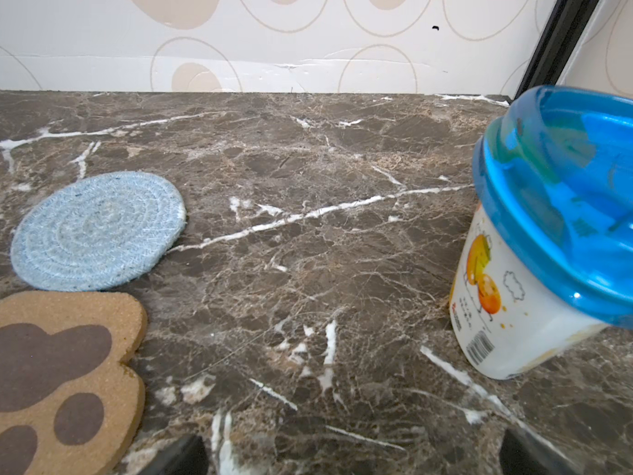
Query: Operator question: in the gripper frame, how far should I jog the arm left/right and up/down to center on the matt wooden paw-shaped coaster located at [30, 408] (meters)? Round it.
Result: 0.15 m left, 0.03 m down
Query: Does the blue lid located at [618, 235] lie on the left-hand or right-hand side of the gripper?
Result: right
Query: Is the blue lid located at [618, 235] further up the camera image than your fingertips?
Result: yes
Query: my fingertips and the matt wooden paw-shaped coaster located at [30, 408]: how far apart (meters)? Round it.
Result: 0.16 m
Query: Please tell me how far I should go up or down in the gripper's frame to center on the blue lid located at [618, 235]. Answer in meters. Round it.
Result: 0.06 m up
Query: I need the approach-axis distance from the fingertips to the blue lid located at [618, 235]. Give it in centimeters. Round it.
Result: 2 cm
